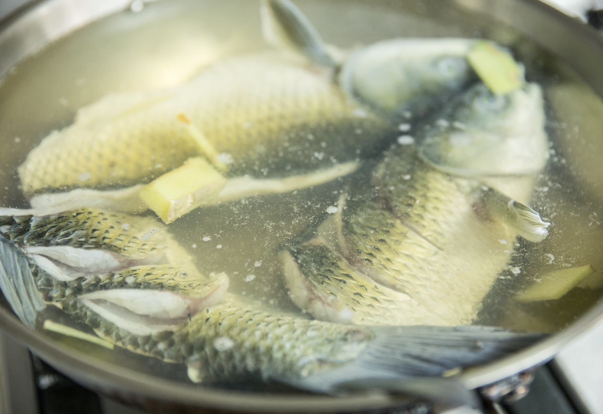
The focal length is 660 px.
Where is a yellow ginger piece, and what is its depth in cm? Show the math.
Location: (182, 189)
Opposite edges: (148, 206), (217, 171)
Size in pixels = √((217 - 148)² + (206 - 171)²) = 77 px
Actual size ≈ 3.0 cm
Depth = focal length · actual size / size in pixels = 660 · 3.0 / 77 = 25.7 cm
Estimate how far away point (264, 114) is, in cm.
29.4
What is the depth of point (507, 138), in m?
0.280
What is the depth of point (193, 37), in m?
0.350
